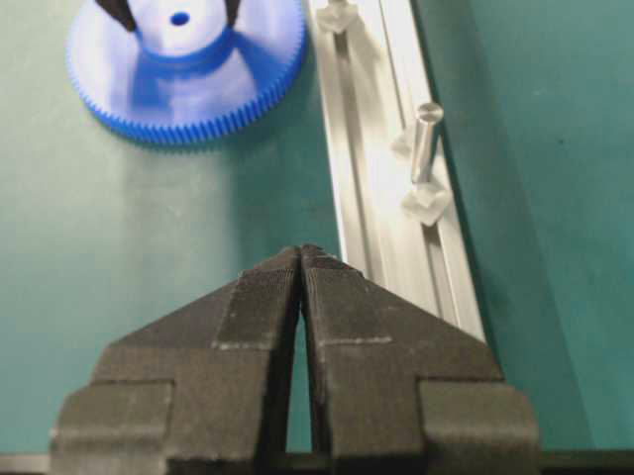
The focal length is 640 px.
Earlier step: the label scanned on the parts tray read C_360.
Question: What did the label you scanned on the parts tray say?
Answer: The label on the parts tray read C_360.

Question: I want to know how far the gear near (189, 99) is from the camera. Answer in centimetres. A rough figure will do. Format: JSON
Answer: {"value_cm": 37}

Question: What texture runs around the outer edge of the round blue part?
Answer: Small, evenly spaced teeth

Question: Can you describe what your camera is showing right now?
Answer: Dark gripper fingers point towards a green surface holding a silver metal rail with a small upright post, and a blue toothed wheel sits at the upper left.

